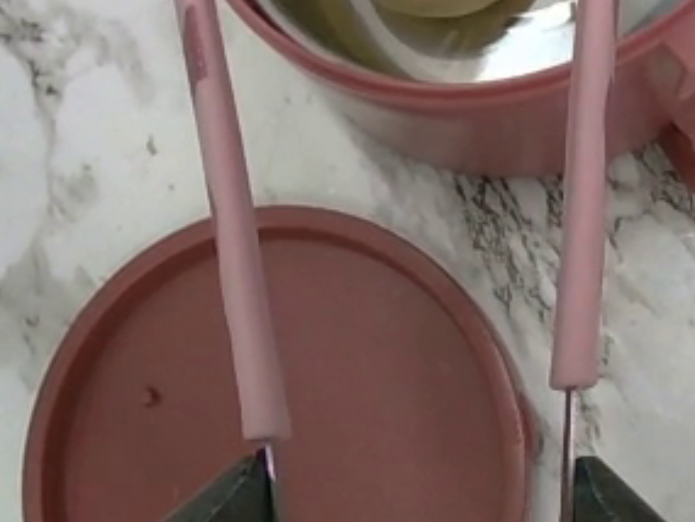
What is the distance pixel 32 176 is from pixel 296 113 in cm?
8.9

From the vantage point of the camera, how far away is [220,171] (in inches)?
5.68

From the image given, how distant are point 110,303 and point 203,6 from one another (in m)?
0.150

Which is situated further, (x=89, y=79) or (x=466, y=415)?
(x=89, y=79)

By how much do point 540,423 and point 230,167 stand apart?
13.4 centimetres

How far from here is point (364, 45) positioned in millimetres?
269

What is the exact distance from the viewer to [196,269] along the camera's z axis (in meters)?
0.283

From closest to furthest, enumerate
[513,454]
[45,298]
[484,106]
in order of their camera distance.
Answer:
[484,106] → [513,454] → [45,298]

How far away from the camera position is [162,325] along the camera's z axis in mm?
284

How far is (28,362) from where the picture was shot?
0.303 meters

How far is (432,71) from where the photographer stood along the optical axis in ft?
0.873

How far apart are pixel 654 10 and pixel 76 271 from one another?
18.4 cm

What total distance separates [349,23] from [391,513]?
0.133 m

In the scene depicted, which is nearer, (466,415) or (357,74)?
(357,74)

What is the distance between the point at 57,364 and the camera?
283 mm

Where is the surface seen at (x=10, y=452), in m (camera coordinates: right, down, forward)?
(-0.102, 0.059, 0.300)

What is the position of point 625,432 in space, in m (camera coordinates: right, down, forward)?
(0.071, 0.044, 0.237)

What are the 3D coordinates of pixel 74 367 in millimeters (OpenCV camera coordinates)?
(-77, 31, 283)

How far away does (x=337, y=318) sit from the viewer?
10.42 inches

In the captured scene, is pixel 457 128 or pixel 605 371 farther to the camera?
pixel 605 371

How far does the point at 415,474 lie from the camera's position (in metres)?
0.248

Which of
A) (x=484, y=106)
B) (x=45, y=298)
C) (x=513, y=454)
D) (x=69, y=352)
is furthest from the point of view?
(x=45, y=298)

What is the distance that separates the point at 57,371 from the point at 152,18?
0.363 feet
